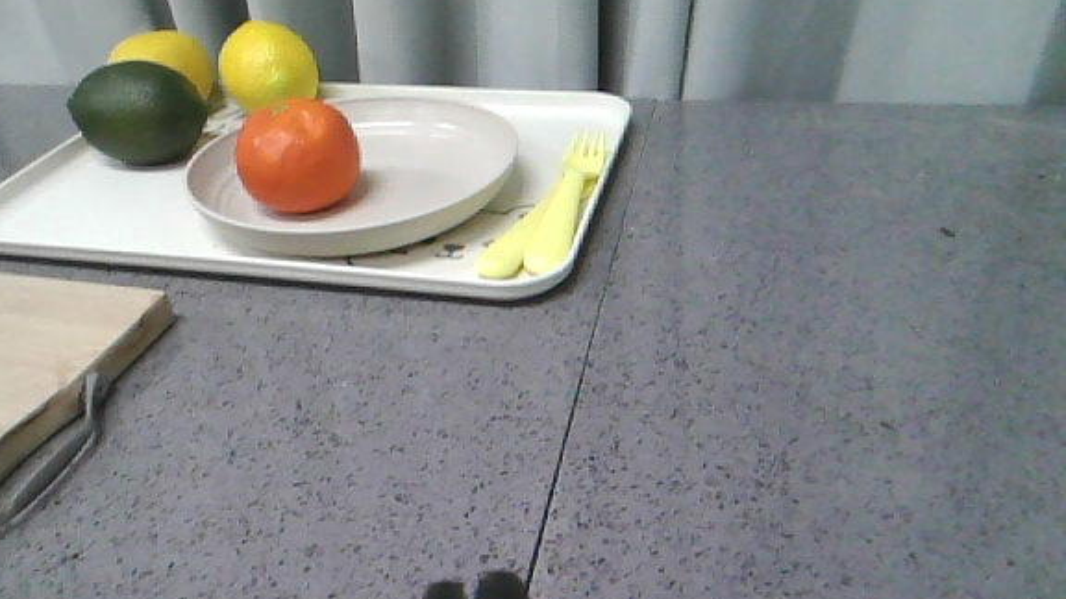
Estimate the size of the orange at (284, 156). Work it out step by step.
True size: about 7.0 cm
Edge pixels: (235, 156), (359, 156)
Size in pixels = 359 - 235 = 124 px
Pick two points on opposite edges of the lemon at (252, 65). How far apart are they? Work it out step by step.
True size: about 6.7 cm
Edge pixels: (218, 73), (312, 51)
Size in pixels = sqrt((312 - 218)^2 + (73 - 51)^2) = 97 px
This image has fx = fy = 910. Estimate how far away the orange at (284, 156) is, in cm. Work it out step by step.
Depth = focal length * true size / size in pixels = 910 * 7.0 / 124 = 51.4 cm
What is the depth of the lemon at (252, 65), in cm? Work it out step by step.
Depth = focal length * true size / size in pixels = 910 * 6.7 / 97 = 62.9 cm
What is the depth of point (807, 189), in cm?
54.2
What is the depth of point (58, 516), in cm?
35.3
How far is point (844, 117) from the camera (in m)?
0.62
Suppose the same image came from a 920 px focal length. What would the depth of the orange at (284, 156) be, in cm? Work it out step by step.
Depth = focal length * true size / size in pixels = 920 * 7.0 / 124 = 51.9 cm
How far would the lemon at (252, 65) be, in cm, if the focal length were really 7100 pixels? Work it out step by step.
Depth = focal length * true size / size in pixels = 7100 * 6.7 / 97 = 490.4 cm
